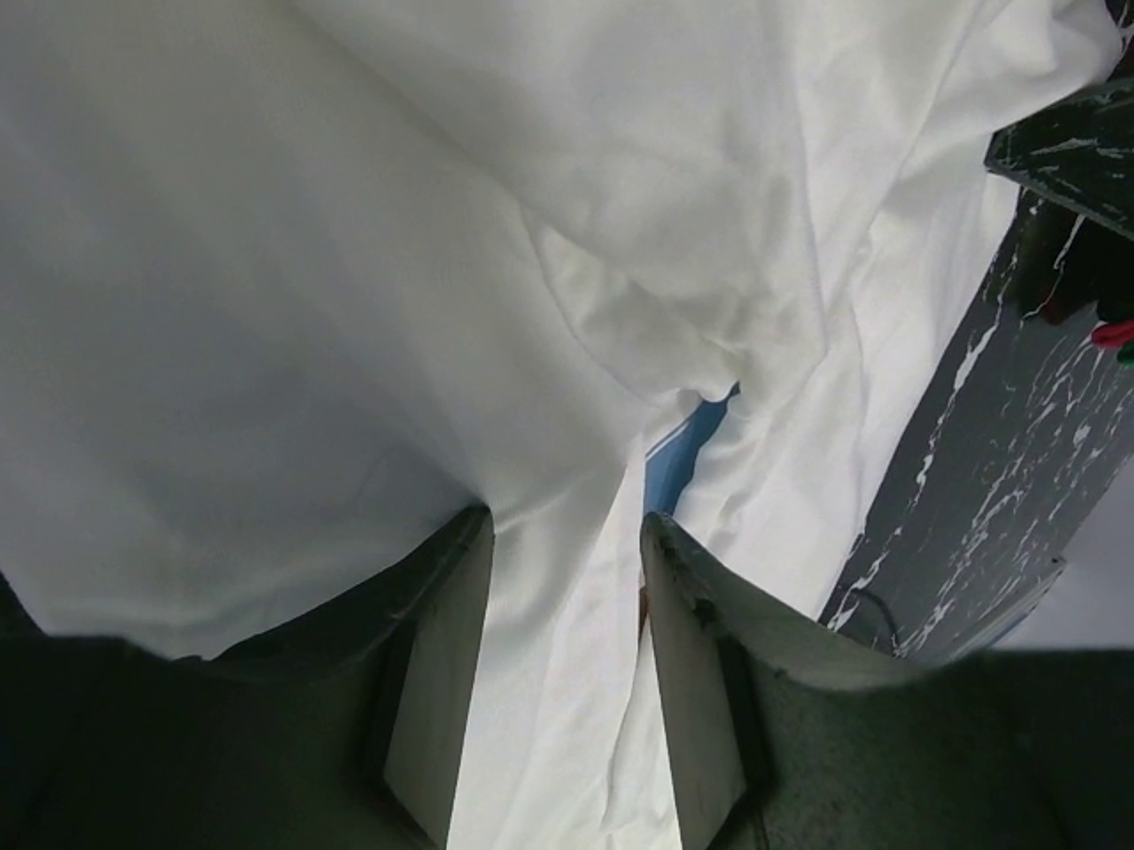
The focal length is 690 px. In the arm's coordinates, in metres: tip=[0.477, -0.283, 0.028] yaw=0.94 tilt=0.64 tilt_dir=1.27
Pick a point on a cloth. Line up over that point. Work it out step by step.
Cloth: at (360, 266)
Where the gripper would land: (560, 521)
Offset right in the image ≈ -0.031 m
Offset up in the image ≈ 0.064 m
Image right, in the arm's axes = (cos(yaw), sin(yaw)) = (cos(0.94), sin(0.94)) = (0.590, 0.808)
Image up, in the arm's axes = (-sin(yaw), cos(yaw)) = (-0.808, 0.590)
Move = offset right × image right + offset up × image up = -0.031 × (0.590, 0.808) + 0.064 × (-0.808, 0.590) = (-0.070, 0.013) m
New position = tip + move = (0.477, -0.283) + (-0.070, 0.013) = (0.407, -0.270) m
Length of the move = √((-0.070)² + 0.013²) = 0.071 m
Lined up before the move (within 0.02 m)? 0.071 ≥ 0.02, so no
